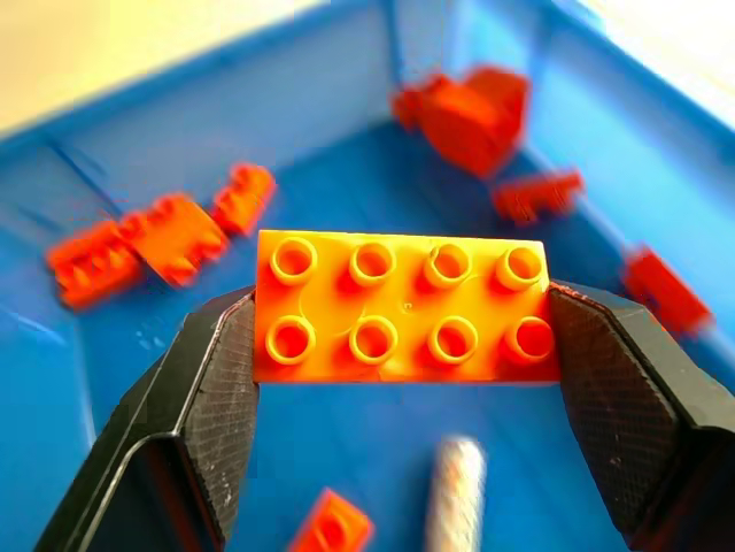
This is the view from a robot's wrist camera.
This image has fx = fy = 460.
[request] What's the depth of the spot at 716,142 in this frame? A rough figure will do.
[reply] 122 mm
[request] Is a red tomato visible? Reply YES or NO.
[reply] NO
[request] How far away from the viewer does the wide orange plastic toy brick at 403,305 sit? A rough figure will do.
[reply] 92 mm
